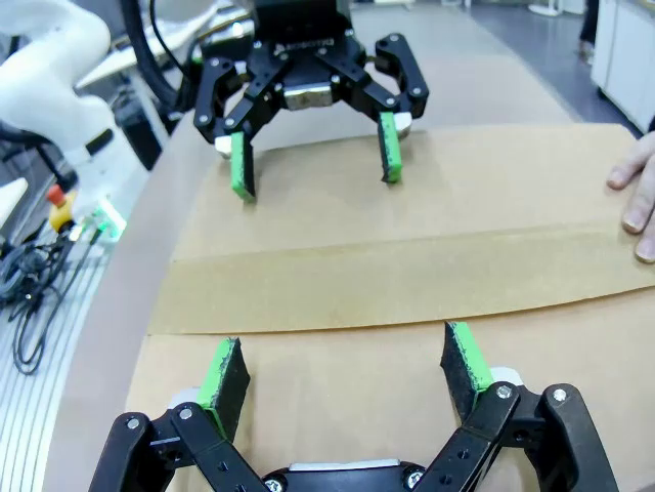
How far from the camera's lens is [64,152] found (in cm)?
47.7

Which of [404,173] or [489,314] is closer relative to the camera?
[489,314]

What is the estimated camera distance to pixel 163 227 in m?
0.400

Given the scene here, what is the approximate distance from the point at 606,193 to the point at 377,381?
18.1 centimetres

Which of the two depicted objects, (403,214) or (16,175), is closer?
(403,214)

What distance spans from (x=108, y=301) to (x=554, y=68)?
305.5 cm

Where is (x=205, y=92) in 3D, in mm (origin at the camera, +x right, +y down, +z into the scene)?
(-79, -103, 216)

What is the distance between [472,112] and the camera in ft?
1.455

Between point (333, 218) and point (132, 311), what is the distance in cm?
24.5

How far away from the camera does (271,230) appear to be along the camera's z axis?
198mm

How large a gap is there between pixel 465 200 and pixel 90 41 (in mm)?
621

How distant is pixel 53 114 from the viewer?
41.3 centimetres

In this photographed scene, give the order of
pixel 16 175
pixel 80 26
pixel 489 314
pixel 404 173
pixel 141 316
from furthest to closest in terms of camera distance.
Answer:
pixel 16 175 > pixel 80 26 > pixel 141 316 > pixel 404 173 > pixel 489 314

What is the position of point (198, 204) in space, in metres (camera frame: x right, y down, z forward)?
(-0.082, -0.031, 0.226)

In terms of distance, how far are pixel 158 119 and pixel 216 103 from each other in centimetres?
187.2

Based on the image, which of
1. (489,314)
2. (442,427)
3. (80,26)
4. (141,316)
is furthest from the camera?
(80,26)

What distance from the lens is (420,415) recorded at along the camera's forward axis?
124 millimetres

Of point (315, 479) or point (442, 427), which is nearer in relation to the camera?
point (315, 479)

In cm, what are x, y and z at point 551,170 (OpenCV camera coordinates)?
(13.5, -5.0, 19.3)

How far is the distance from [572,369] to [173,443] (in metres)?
0.143

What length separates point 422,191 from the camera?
20.2 cm

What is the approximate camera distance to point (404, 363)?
13.9cm

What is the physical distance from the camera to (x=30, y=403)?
411 mm
